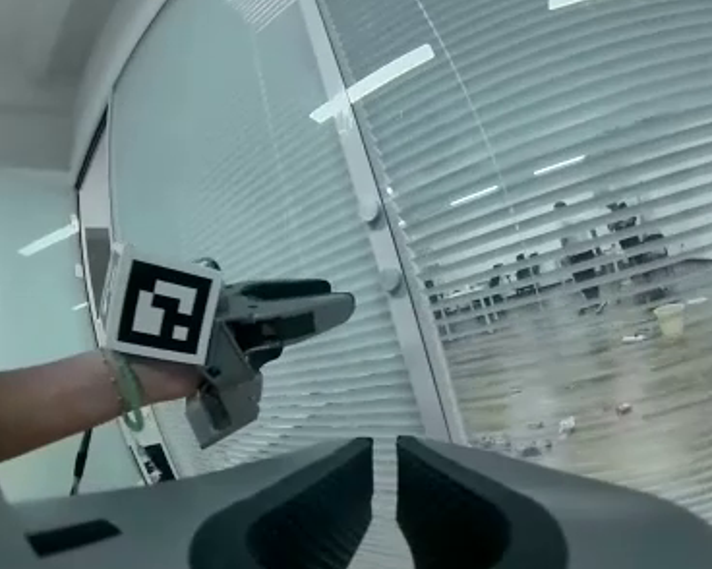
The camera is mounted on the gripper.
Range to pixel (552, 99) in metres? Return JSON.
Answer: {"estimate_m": 0.292}
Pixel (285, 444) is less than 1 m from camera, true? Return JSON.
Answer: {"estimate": true}
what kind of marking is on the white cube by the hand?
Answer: it has a black and white square marker pattern, like a fiducial tag.
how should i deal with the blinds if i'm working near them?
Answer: go gently and avoid pressing on the thin slats, since they could bend easily.
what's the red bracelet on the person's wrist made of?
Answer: the bracelet is actually pale green, and it looks like a smooth stone bangle, though i can't be sure of the material.
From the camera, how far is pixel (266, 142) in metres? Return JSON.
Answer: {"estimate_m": 0.547}
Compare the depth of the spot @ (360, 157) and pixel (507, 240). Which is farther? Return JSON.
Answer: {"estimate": "spot @ (360, 157)"}
